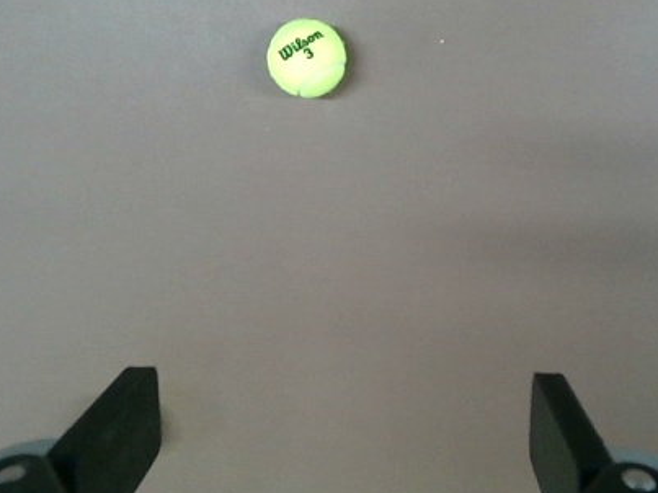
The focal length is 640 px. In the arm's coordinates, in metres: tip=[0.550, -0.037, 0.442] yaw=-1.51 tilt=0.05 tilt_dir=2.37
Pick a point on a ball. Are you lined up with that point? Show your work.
Ball: pixel (306, 51)
Going straight down, the gripper lands at: (392, 176)
Offset right in the picture ≈ -0.069 m
Offset up in the picture ≈ 0.116 m
Picture right, in the arm's axes = (cos(yaw), sin(yaw)) = (cos(-1.51), sin(-1.51)) = (0.061, -0.998)
Picture up, in the arm's axes = (-sin(yaw), cos(yaw)) = (0.998, 0.061)
Move = offset right * picture right + offset up * picture up = -0.069 * (0.061, -0.998) + 0.116 * (0.998, 0.061) = (0.112, 0.076) m
New position = tip + move = (0.550, -0.037) + (0.112, 0.076) = (0.662, 0.039) m
Length of the move = sqrt(0.112^2 + 0.076^2) = 0.135 m
Lined up (within 0.02 m)? 0.135 >= 0.02, so no
